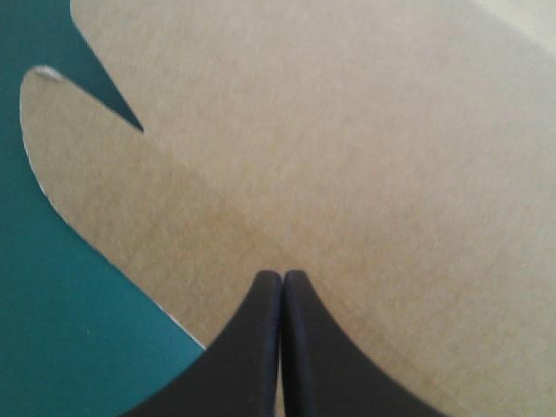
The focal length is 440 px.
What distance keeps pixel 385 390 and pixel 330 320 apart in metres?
0.02

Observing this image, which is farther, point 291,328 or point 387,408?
point 291,328

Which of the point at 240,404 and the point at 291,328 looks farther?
the point at 291,328

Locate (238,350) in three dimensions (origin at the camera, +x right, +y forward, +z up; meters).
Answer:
(-0.007, 0.081, -0.025)

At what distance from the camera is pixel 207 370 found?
74 millimetres

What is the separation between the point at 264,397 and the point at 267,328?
23 millimetres

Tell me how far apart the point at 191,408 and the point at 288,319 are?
1.51 inches

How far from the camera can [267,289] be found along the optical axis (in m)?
0.11

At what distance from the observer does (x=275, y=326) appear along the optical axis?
94 mm

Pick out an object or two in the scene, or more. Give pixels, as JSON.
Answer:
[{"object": "lid", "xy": [368, 126]}]

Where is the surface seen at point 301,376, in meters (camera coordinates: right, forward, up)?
(0.004, 0.075, -0.028)

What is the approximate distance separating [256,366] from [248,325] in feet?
0.05

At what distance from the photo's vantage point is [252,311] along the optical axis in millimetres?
95

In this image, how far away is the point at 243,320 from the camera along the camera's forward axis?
0.09 metres

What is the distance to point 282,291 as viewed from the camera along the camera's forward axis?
10.6 centimetres

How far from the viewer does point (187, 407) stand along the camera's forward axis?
63mm

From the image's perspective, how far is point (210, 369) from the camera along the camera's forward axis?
75mm
